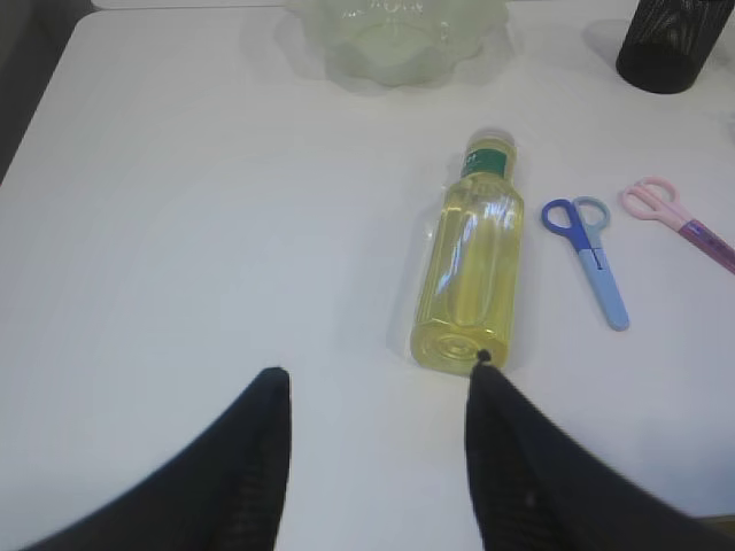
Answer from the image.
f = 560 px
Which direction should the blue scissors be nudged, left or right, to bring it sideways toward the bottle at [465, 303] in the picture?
left

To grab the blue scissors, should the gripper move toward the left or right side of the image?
right

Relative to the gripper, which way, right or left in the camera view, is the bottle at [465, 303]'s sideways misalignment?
right

